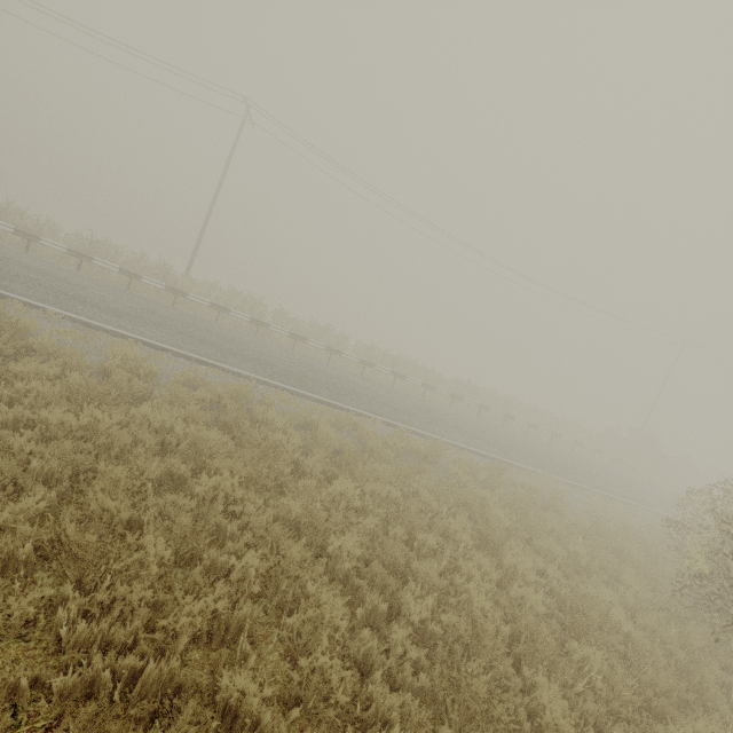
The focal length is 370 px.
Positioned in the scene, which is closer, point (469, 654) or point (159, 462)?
point (469, 654)

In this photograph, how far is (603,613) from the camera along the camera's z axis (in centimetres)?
623

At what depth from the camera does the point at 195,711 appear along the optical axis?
106 inches

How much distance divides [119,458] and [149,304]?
11.6m

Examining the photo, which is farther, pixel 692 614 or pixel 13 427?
pixel 692 614

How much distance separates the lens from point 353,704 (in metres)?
3.48

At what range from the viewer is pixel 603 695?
441cm

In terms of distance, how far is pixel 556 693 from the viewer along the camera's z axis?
13.2 feet

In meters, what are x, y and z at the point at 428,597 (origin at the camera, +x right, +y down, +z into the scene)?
(0.82, 3.05, 4.84)

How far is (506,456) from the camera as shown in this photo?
1513 centimetres

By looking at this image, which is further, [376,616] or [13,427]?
[13,427]

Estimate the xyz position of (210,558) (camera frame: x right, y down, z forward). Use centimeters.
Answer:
(-179, 219, 419)

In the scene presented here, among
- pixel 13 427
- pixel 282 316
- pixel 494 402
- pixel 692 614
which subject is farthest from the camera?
pixel 494 402

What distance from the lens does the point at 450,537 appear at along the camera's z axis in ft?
22.0

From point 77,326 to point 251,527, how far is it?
8.49 metres

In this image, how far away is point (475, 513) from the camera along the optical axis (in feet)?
27.1

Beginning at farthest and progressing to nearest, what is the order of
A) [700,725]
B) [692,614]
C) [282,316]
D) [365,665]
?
[282,316] → [692,614] → [700,725] → [365,665]

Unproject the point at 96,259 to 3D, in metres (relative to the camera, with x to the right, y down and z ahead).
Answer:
(-11.95, -4.74, 16.23)

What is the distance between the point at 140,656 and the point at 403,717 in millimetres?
2542

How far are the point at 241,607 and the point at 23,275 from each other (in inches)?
525

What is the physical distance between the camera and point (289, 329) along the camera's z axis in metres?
20.8
